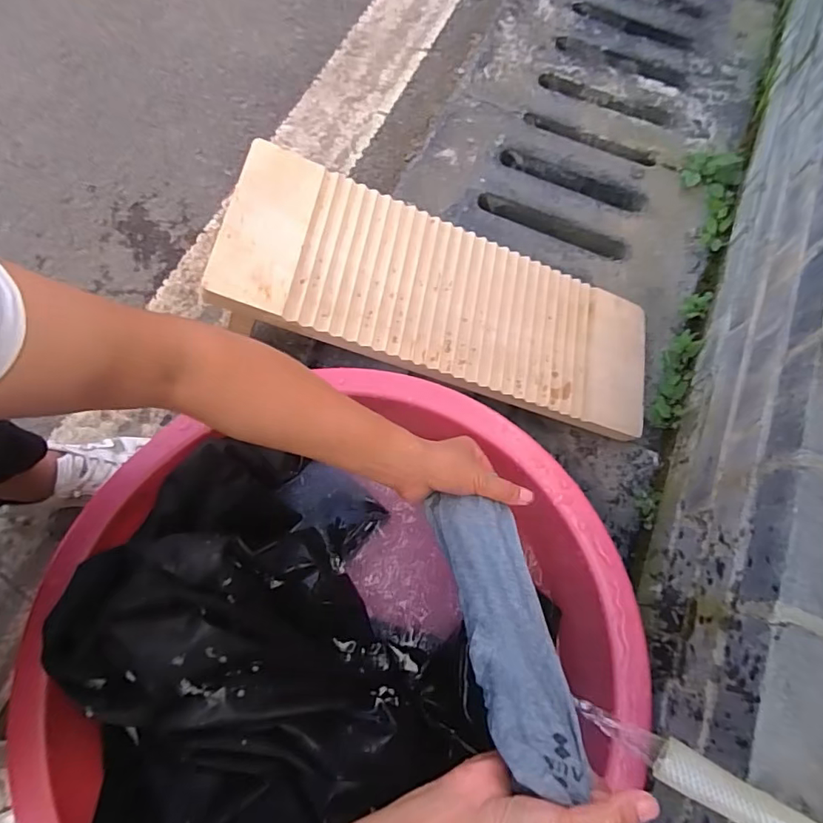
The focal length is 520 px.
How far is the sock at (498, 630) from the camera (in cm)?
40.2
